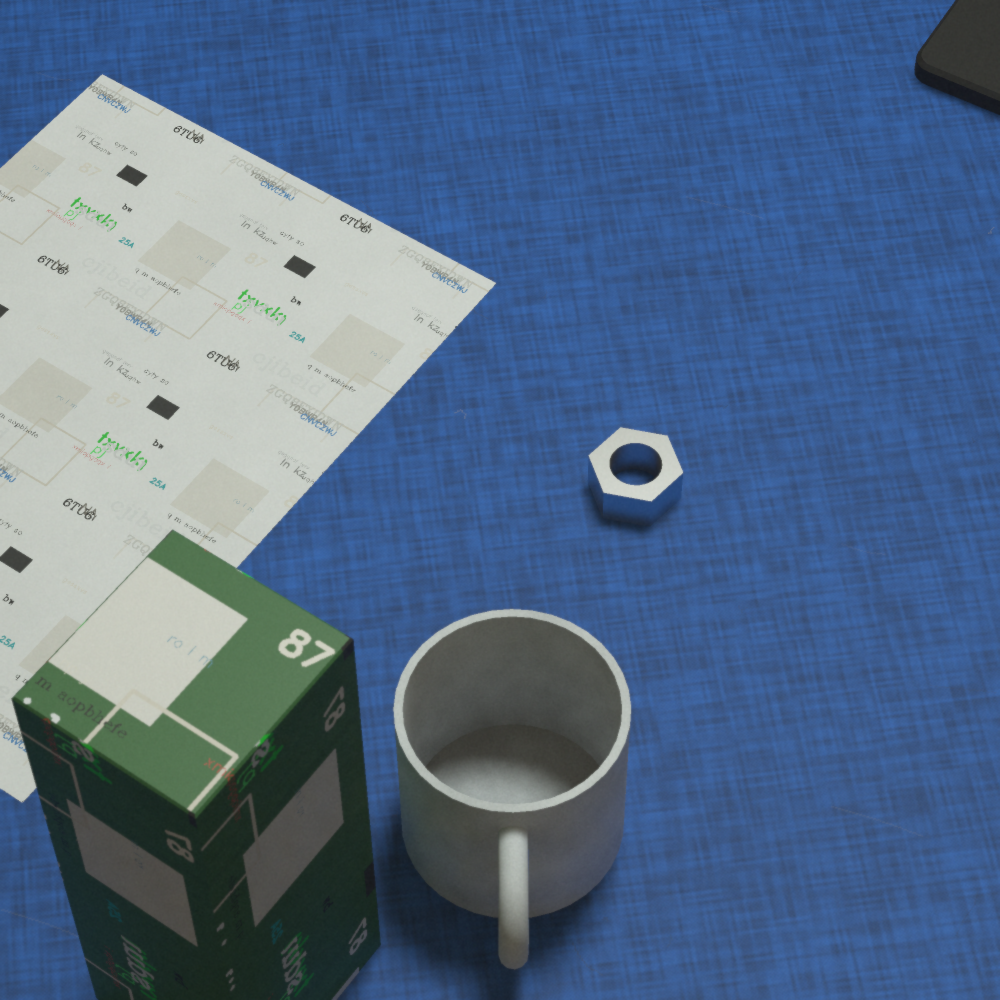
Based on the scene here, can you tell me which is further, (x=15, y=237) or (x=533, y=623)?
(x=15, y=237)

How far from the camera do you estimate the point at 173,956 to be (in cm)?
85.8

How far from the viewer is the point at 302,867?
85.1cm

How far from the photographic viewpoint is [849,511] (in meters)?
1.061

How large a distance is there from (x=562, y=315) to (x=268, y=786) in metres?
0.373

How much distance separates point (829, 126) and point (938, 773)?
32.0 cm

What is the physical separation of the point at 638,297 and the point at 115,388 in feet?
0.707

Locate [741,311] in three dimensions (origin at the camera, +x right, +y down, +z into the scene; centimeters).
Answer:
(9.8, -7.7, 112.0)

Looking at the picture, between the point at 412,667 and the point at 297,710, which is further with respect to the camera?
the point at 412,667

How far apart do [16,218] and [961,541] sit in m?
0.414

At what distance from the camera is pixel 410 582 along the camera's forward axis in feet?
3.421

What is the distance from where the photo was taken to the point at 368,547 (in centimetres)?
105.2

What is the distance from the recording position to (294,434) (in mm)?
1084

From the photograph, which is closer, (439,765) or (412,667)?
(412,667)

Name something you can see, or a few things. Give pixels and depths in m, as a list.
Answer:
- nut [640,457]: 1.067 m

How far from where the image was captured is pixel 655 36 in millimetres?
1213

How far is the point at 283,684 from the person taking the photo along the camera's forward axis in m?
0.785

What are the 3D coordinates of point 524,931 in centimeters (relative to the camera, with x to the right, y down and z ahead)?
(0.8, 14.1, 89.7)
